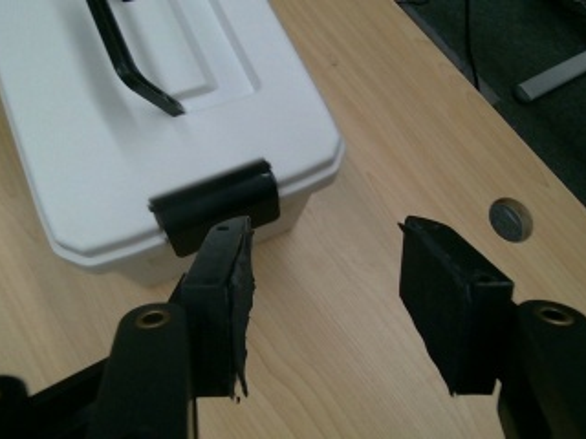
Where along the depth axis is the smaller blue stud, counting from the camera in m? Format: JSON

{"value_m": null}

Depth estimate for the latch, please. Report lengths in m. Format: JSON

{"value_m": 0.209}

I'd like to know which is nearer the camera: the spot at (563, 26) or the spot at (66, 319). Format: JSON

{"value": "spot at (66, 319)"}

